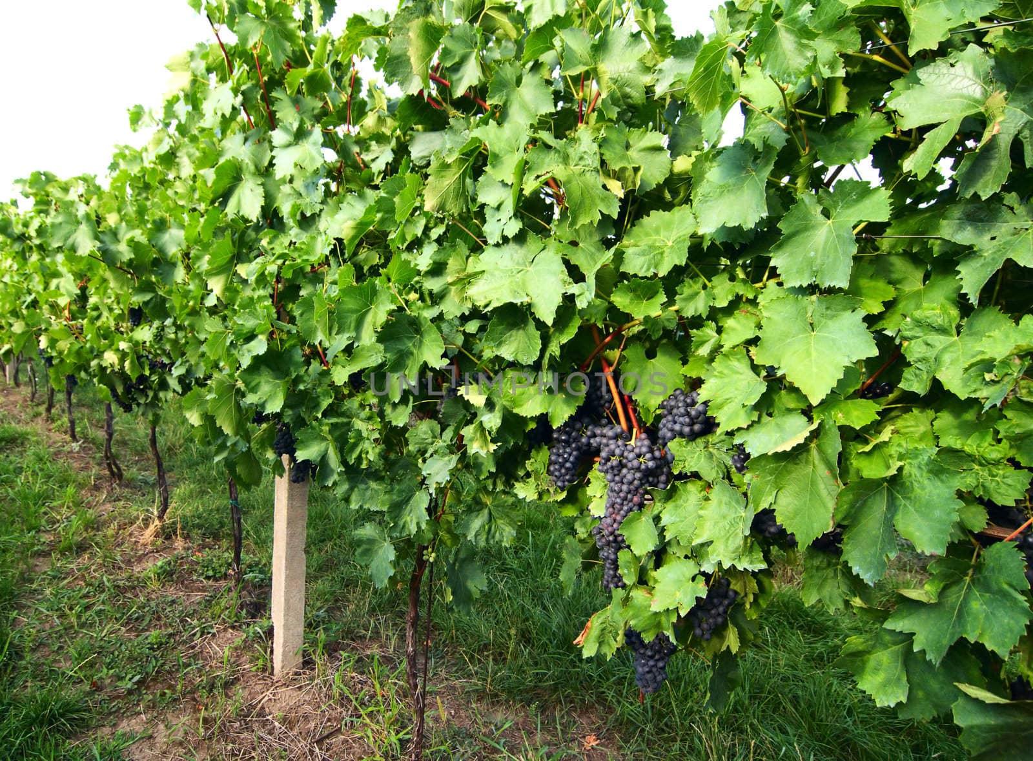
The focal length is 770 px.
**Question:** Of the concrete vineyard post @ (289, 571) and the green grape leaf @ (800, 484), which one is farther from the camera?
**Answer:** concrete vineyard post

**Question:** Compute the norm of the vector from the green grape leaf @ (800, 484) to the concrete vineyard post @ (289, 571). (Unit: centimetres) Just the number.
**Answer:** 135.8

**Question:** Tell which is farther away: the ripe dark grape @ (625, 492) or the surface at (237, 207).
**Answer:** surface at (237, 207)

